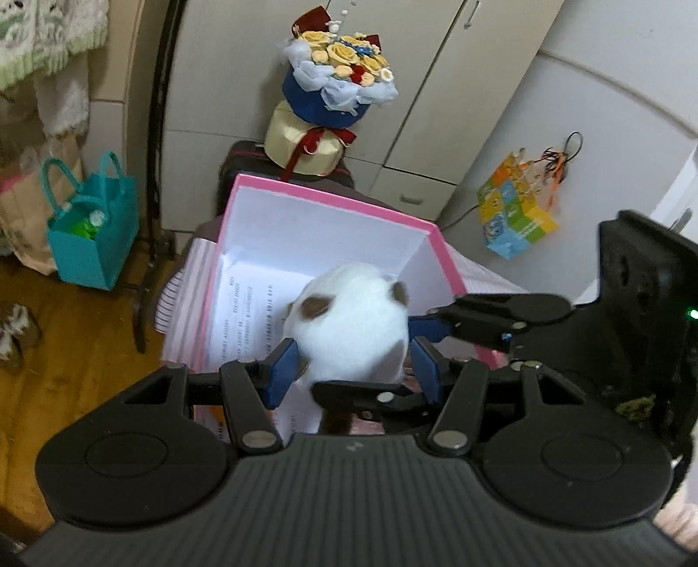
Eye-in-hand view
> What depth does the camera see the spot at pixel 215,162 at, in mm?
891
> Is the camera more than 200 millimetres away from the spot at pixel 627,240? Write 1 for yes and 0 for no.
0
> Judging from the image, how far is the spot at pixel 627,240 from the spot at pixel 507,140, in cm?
109.5
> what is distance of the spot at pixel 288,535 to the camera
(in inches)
1.4
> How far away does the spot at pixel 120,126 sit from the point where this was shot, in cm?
78.1
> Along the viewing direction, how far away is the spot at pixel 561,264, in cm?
76.5
